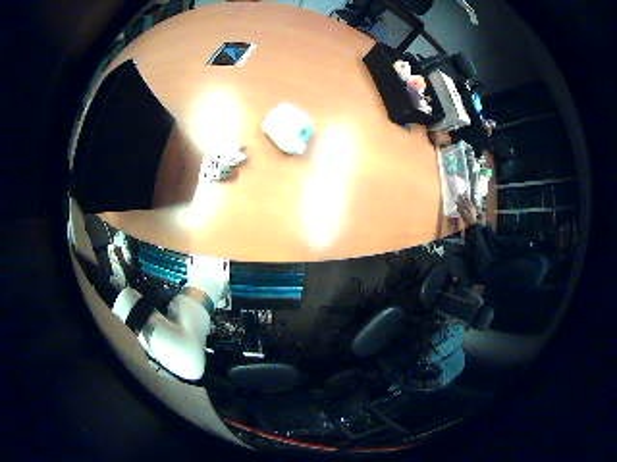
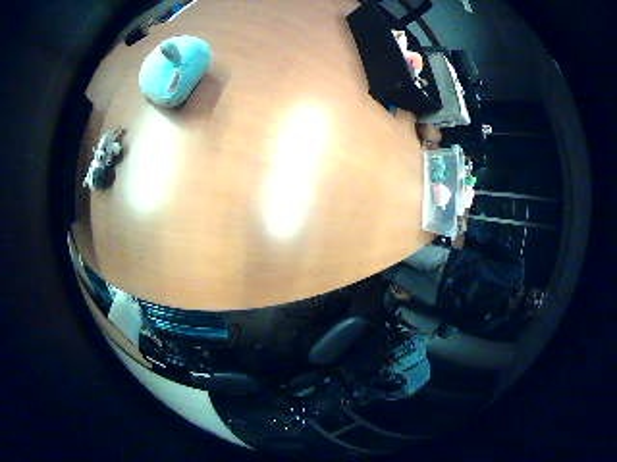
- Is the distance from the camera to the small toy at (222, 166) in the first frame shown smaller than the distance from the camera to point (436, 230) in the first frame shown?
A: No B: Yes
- B
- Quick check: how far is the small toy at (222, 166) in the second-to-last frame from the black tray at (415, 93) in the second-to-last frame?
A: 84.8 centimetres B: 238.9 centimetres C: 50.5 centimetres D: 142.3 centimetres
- A
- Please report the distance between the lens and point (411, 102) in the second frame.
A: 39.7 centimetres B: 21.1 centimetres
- A
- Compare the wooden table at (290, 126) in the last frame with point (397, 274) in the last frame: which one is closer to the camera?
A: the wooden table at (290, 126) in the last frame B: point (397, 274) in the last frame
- A
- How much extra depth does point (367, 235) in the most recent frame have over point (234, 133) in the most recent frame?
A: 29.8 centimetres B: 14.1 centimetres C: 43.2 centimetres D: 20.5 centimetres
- D
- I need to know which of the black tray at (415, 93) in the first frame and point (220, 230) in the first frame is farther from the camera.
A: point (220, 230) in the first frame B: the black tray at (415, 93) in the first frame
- B
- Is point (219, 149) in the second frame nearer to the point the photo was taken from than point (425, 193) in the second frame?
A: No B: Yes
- B
